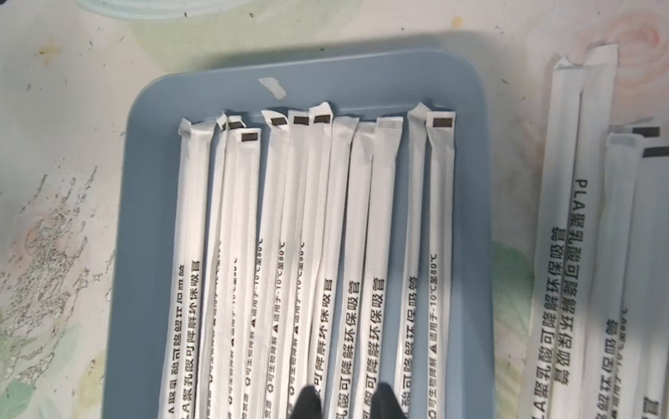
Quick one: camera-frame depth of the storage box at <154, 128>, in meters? 0.212 meters or so.
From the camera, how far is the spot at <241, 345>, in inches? Depth: 8.0 inches.
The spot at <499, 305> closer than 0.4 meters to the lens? yes
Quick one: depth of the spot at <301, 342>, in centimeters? I'd estimate 19.3 centimeters.
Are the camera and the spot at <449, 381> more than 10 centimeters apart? yes
